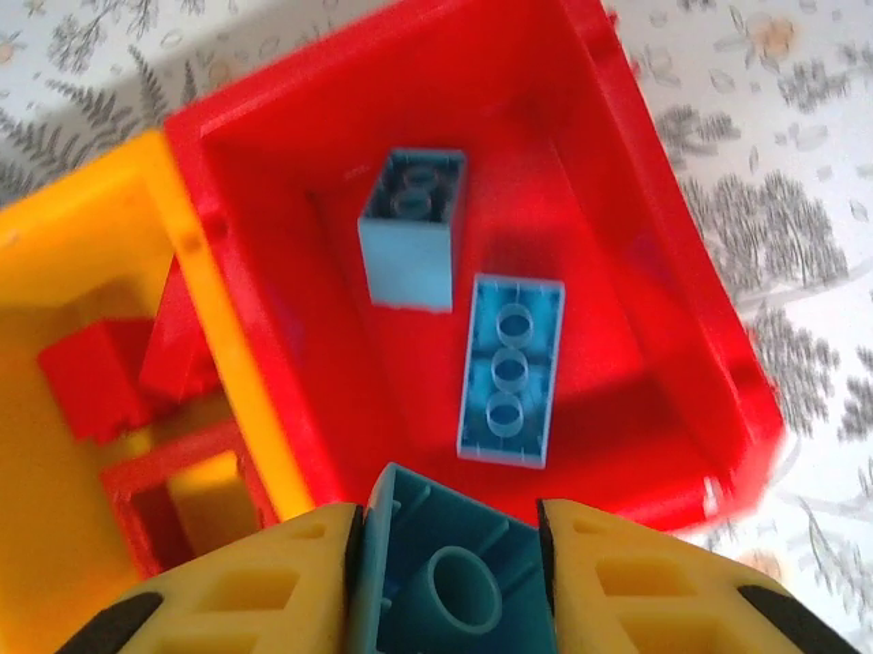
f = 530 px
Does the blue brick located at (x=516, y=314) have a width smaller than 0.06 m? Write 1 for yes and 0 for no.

1

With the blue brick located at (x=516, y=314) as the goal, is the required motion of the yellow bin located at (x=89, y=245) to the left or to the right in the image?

right

